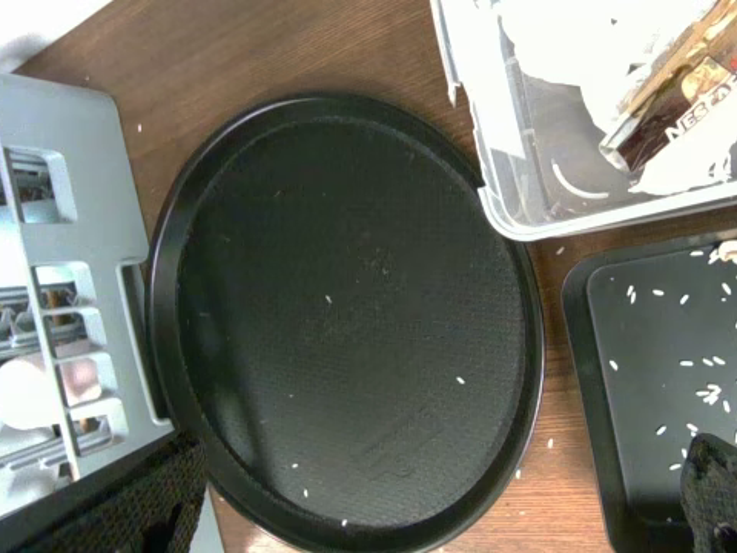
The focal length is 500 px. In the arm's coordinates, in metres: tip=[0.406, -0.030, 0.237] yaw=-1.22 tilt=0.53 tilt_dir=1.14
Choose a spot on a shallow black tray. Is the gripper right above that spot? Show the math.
Shallow black tray: at (654, 332)
Spot straight below the gripper: (585, 309)
Offset right in the image ≈ 0.040 m
Offset up in the image ≈ -0.012 m
Image right, in the arm's axes = (cos(yaw), sin(yaw)) = (cos(-1.22), sin(-1.22)) = (0.344, -0.939)
Image up, in the arm's axes = (-sin(yaw), cos(yaw)) = (0.939, 0.344)
Move = offset right * image right + offset up * image up = 0.040 * (0.344, -0.939) + (-0.012) * (0.939, 0.344) = (0.002, -0.042) m
New position = tip + move = (0.406, -0.030) + (0.002, -0.042) = (0.408, -0.072) m
Length of the move = sqrt(0.002^2 + (-0.042)^2) = 0.042 m
Lined up (within 0.02 m)? 0.042 >= 0.02, so no
